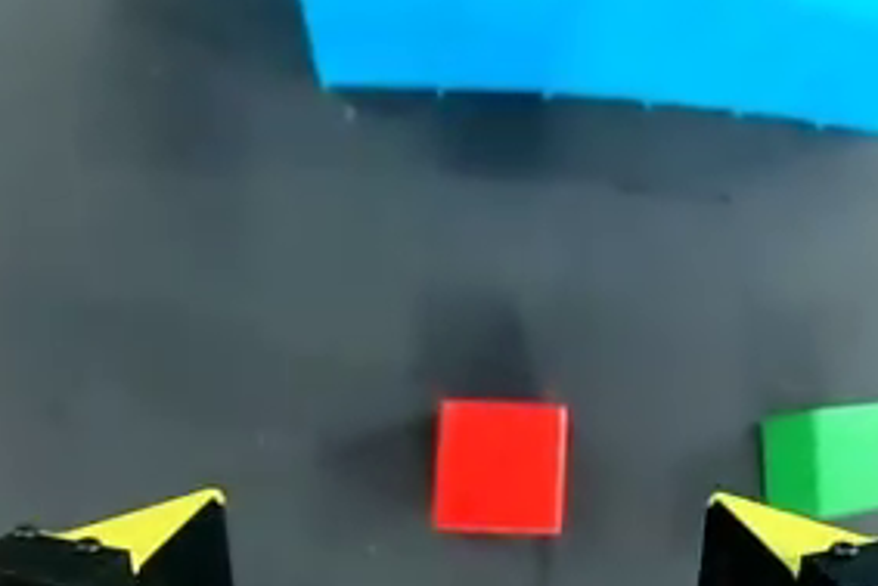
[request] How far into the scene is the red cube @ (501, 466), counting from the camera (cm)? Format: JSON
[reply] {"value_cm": 14.5}
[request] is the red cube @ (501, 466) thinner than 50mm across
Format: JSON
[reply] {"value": true}
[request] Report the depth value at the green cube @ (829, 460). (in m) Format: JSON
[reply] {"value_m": 0.150}
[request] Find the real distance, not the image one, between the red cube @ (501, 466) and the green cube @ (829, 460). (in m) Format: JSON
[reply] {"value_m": 0.089}
